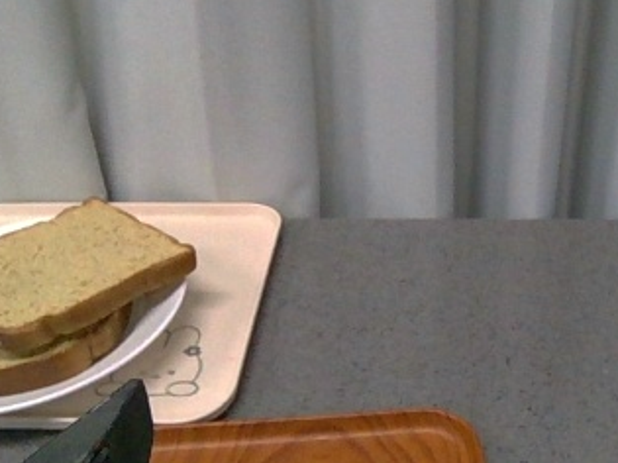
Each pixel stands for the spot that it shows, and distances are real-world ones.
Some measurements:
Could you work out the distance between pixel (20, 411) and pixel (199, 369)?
around 4.4 in

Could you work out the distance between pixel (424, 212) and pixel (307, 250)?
around 4.5 in

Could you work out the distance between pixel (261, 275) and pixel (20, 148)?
around 9.6 in

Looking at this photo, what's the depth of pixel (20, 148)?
around 27.2 in

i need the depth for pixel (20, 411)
around 20.1 in

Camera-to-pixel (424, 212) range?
around 27.6 in

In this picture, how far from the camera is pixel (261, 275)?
around 24.4 in

